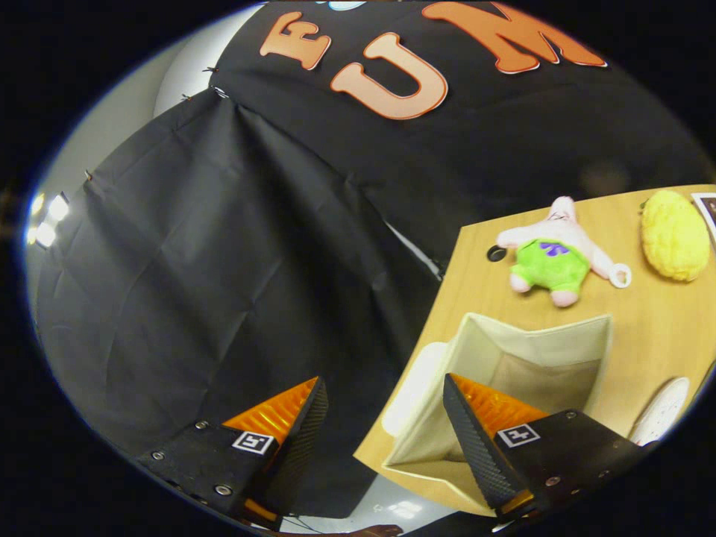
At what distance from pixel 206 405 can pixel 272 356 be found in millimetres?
321

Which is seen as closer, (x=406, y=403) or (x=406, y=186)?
(x=406, y=403)

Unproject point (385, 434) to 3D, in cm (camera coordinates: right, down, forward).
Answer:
(4.7, 39.8, 39.9)

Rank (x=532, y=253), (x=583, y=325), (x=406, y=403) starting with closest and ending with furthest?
(x=583, y=325), (x=532, y=253), (x=406, y=403)

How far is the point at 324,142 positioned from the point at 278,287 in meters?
0.58

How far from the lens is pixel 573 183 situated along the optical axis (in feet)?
1.38

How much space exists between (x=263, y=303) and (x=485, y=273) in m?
0.62

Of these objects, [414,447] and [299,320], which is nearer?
[414,447]

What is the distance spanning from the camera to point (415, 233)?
93.2 centimetres

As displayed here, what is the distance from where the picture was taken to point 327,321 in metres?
0.77

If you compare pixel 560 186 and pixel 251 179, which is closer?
pixel 560 186

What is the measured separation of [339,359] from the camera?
77.0 cm

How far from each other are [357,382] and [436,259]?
2.127 feet

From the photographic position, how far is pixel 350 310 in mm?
821

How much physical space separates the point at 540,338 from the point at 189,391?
2.917 ft

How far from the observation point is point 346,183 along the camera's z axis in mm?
847

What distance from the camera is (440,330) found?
21.02 inches

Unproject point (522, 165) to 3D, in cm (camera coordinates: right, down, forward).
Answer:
(42.8, -32.5, 49.2)

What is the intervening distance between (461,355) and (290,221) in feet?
2.26

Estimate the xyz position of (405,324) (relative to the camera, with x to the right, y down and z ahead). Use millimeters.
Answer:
(174, 238, 879)

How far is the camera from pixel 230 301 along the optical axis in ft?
2.17

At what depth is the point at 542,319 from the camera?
0.33 metres

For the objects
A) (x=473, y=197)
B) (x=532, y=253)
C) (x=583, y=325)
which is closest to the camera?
(x=583, y=325)
